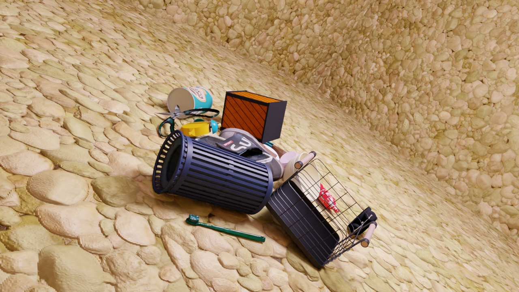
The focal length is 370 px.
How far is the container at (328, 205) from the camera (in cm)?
90.3
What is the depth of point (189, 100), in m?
1.210
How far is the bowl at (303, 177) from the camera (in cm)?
115.1
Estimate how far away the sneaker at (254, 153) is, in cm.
110.5
